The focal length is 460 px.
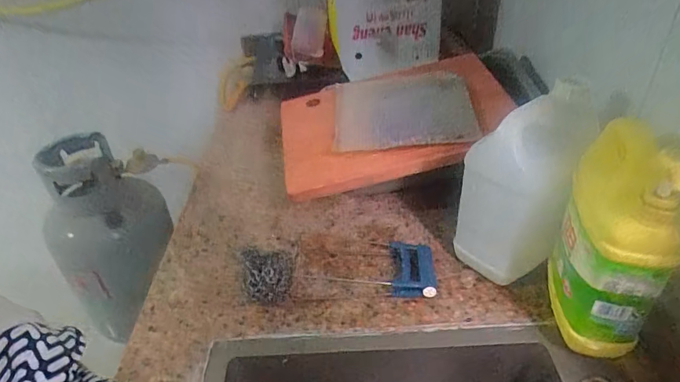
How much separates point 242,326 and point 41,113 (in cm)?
119.7

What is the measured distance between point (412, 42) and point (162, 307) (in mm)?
640

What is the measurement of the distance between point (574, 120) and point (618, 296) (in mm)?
208

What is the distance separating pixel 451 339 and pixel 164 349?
32.5cm

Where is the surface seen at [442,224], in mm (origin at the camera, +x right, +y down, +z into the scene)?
(151, 49, 670)

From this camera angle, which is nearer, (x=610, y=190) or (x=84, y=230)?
(x=610, y=190)

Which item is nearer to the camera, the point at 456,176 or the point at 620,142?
the point at 620,142

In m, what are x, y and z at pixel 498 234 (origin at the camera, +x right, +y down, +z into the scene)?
(0.186, 0.051, 0.535)

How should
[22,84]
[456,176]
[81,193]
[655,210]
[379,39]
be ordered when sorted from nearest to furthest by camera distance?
[655,210]
[456,176]
[379,39]
[81,193]
[22,84]

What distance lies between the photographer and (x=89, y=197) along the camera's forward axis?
1150 millimetres

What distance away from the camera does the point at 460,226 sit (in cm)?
56.8

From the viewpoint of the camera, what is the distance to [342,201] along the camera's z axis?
70.2 cm

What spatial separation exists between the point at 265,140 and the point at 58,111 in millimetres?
861

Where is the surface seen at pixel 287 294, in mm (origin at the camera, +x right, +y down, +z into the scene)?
(-62, 121, 533)

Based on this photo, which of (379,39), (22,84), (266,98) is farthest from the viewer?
(22,84)

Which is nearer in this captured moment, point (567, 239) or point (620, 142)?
point (620, 142)

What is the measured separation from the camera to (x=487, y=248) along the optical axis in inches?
21.84

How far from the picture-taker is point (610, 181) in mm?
405

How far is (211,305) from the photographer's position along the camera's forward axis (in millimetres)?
568

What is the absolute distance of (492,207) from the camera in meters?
0.519

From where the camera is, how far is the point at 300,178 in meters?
0.706

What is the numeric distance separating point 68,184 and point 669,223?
120.4 centimetres

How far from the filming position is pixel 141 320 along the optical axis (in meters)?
0.555
